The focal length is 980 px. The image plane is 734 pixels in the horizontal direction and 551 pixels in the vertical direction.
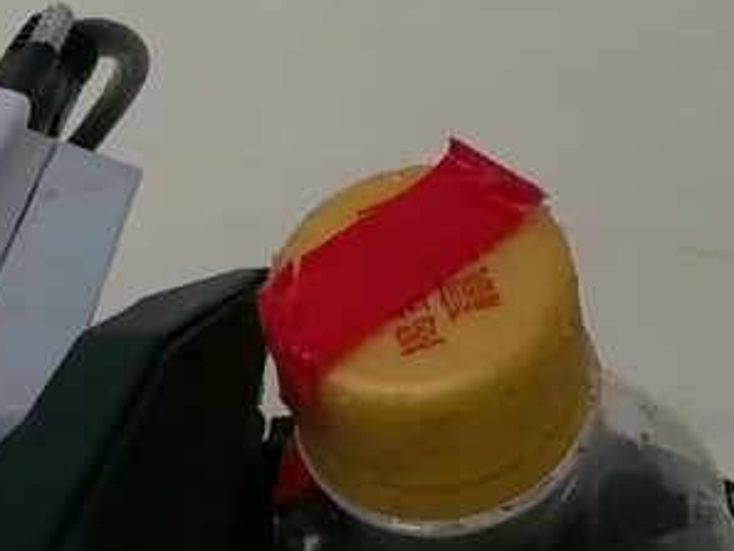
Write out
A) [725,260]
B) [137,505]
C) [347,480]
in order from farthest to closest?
[725,260], [347,480], [137,505]

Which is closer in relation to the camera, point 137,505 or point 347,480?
point 137,505

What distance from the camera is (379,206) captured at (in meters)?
0.094

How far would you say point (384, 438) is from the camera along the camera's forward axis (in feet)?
0.280

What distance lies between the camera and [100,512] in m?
0.066

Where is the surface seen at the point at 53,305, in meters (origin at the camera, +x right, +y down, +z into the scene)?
(-0.031, 0.003, 0.103)

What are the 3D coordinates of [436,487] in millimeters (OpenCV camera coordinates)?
(6, 19, 89)

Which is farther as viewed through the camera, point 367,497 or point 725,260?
point 725,260

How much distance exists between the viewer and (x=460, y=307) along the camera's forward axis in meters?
0.086

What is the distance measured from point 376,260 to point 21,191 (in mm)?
41

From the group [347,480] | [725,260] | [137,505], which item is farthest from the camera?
[725,260]

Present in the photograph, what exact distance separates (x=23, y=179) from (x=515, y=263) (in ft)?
0.176

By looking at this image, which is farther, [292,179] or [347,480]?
[292,179]

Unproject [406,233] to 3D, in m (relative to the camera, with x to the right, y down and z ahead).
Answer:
(0.004, -0.004, 0.091)

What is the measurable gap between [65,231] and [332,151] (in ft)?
0.915

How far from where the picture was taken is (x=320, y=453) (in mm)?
93

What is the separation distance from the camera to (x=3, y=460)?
0.069m

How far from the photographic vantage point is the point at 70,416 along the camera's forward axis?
72 mm

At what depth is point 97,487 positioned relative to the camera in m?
0.066

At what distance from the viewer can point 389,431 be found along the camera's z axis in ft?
0.278

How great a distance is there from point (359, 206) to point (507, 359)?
0.072 feet

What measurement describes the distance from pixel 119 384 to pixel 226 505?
0.016 metres
